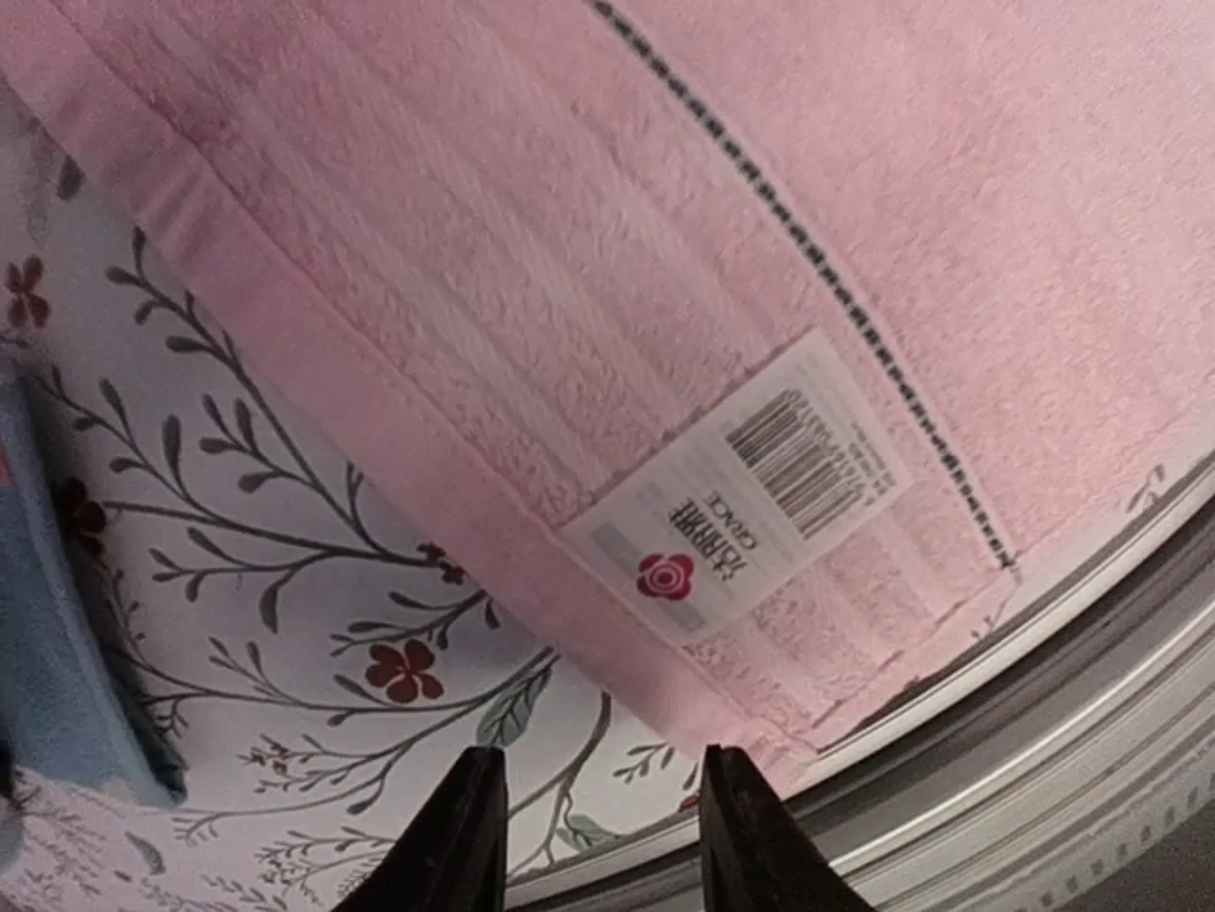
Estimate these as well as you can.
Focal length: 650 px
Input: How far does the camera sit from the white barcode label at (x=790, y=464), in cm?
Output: roughly 9.8 cm
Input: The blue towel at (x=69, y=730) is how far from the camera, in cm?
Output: roughly 12.2 cm
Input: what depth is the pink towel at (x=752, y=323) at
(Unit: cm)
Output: roughly 9.0 cm
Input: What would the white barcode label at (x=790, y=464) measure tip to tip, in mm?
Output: roughly 51 mm
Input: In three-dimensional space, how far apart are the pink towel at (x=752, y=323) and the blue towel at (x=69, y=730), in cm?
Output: roughly 19.3 cm
